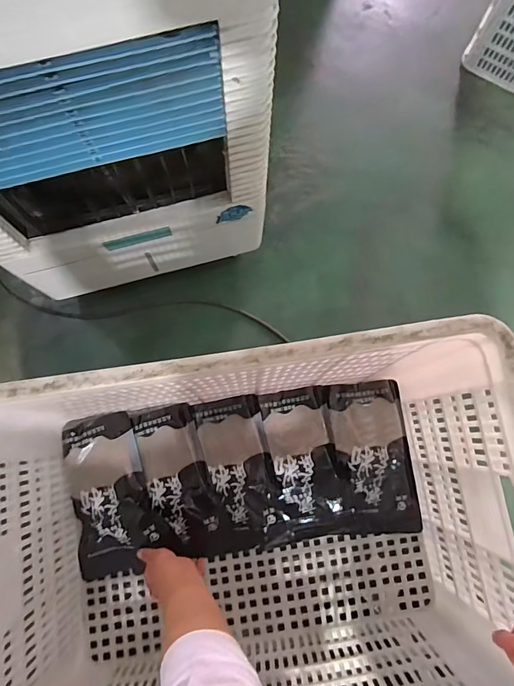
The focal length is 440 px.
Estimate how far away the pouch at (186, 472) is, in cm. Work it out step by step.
Edge pixels: (175, 405), (193, 558)
Actual span ≈ 24.7 cm
Apparent span = √((193 − 175)² + (558 − 405)²) = 154 px
Depth = focal length × actual span ÷ apparent span = 440 × 24.7 ÷ 154 = 70.6 cm
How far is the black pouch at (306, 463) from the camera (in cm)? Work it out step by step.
Edge pixels: (288, 391), (325, 532)
Actual span ≈ 24.3 cm
Apparent span = √((325 − 288)² + (532 − 391)²) = 146 px
Depth = focal length × actual span ÷ apparent span = 440 × 24.3 ÷ 146 = 73.2 cm
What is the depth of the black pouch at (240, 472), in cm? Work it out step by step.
Edge pixels: (223, 400), (259, 550)
Actual span ≈ 25.3 cm
Apparent span = √((259 − 223)² + (550 − 400)²) = 154 px
Depth = focal length × actual span ÷ apparent span = 440 × 25.3 ÷ 154 = 72.3 cm
